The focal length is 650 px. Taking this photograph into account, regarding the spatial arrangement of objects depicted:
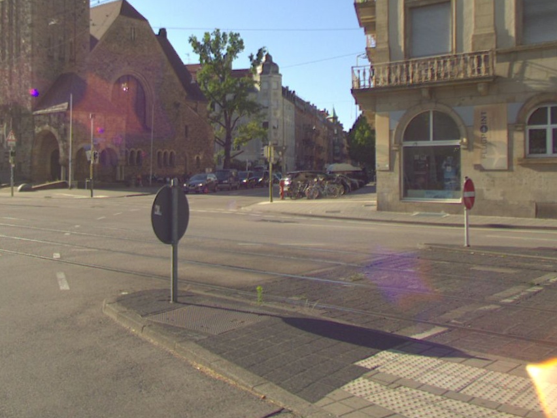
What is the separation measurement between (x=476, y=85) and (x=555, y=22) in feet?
9.88

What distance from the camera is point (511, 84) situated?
77.4ft

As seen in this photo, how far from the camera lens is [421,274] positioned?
1037 cm

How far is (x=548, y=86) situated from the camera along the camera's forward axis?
2295cm

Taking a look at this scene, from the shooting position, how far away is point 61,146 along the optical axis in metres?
54.7

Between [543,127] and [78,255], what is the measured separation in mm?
22187

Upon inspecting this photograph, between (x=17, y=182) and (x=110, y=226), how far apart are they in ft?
147

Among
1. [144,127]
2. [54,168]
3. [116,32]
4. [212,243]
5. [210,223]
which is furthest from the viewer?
[144,127]

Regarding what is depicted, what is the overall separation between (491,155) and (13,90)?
159 feet

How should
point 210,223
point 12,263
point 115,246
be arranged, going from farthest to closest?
1. point 210,223
2. point 115,246
3. point 12,263

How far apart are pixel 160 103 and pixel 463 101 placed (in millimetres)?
53927

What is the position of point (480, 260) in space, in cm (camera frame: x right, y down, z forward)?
(338, 82, 1207)

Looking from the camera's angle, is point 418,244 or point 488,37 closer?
point 418,244

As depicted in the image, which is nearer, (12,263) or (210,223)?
(12,263)

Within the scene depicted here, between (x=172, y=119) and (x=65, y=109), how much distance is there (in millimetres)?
22251

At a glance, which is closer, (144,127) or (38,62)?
(38,62)

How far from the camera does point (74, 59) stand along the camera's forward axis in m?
61.4

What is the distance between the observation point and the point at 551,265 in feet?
37.6

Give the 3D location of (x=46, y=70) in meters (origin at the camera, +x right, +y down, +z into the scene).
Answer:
(-21.92, -12.67, 58.60)

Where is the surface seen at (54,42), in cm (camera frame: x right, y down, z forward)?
(-2140, -1546, 5920)

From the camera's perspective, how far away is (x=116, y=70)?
68.0 metres

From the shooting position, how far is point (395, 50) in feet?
84.8

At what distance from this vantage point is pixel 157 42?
72.8 meters
